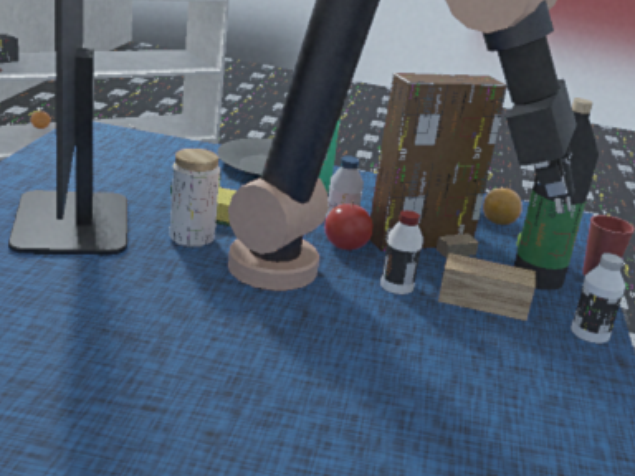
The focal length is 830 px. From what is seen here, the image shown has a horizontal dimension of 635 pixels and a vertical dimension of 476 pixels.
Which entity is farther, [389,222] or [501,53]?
[389,222]

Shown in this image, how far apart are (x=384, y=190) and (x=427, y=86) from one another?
0.625 ft

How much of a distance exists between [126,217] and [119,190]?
132mm

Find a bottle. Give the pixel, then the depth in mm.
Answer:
(543, 220), 1311 mm

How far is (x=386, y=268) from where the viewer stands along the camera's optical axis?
4.211 feet

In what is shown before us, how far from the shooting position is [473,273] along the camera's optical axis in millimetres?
1246

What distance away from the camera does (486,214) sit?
5.130 ft

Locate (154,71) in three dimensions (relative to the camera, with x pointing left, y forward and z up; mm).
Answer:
(535, 2794, 549)

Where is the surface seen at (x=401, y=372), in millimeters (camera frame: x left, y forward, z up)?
(-110, 1091, -177)

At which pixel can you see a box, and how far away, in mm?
(457, 245), 1417 mm

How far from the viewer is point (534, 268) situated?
4.409ft

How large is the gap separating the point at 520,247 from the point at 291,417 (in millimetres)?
564

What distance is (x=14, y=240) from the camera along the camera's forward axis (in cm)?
127.6

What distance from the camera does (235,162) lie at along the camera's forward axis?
1687 mm

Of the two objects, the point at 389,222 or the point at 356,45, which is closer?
the point at 356,45

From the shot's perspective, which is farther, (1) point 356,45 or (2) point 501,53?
(1) point 356,45

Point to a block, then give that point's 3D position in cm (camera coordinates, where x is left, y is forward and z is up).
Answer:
(488, 286), at (-25.9, 124.7, -7.4)

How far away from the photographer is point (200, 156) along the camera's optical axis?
51.53 inches

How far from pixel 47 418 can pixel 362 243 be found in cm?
60.9

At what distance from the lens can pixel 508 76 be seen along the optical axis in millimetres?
962
